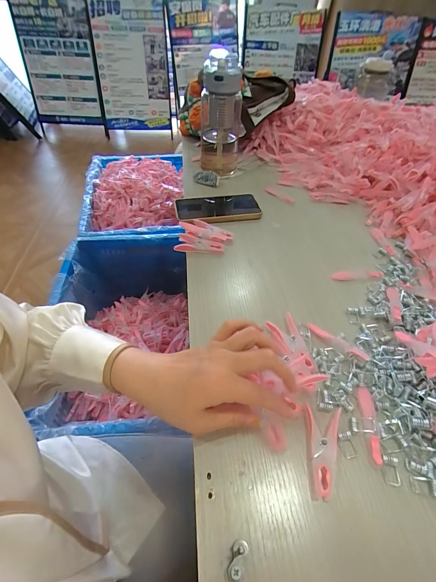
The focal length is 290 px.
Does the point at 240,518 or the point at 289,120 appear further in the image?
the point at 289,120

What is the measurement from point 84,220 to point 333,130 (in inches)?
33.99

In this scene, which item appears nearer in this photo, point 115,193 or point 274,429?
point 274,429

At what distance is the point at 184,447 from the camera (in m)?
0.449

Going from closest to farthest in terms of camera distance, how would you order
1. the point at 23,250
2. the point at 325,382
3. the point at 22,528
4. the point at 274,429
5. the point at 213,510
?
the point at 22,528, the point at 213,510, the point at 274,429, the point at 325,382, the point at 23,250

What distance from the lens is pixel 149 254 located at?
104.1 centimetres

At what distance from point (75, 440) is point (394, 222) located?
2.139ft

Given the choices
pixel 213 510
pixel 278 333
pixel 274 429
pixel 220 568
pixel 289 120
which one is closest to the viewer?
pixel 220 568

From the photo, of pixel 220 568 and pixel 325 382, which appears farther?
pixel 325 382

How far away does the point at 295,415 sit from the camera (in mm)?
291

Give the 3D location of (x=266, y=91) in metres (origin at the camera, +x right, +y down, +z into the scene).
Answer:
(0.119, -0.486, 0.700)

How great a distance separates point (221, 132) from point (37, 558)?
2.144 feet

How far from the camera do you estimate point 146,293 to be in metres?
1.137

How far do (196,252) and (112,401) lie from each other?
0.548 meters

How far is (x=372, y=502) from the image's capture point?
25.2cm

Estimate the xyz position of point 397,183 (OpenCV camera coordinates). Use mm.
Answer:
(354, -212, 567)

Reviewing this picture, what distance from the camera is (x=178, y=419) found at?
0.253m

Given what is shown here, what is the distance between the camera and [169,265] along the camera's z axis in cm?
107.7

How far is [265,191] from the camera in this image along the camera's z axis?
60.8 centimetres

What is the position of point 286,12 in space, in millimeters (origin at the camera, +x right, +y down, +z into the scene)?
(496, -1998, 2066)

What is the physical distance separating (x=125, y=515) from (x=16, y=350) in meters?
0.260

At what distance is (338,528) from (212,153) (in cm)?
63.9

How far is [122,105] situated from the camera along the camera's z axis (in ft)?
7.627
